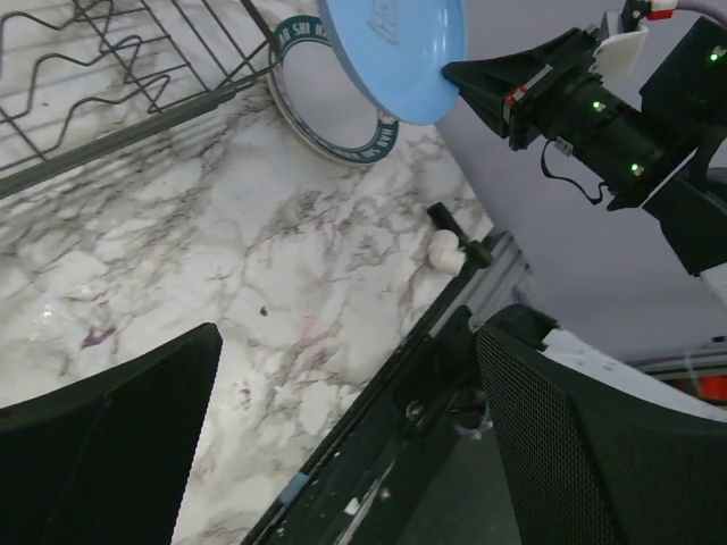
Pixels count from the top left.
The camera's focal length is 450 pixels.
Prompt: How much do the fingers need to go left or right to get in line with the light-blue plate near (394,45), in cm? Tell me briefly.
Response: I'd say 3.1 cm right.

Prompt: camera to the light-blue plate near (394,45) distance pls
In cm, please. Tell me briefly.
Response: The depth is 38.4 cm.

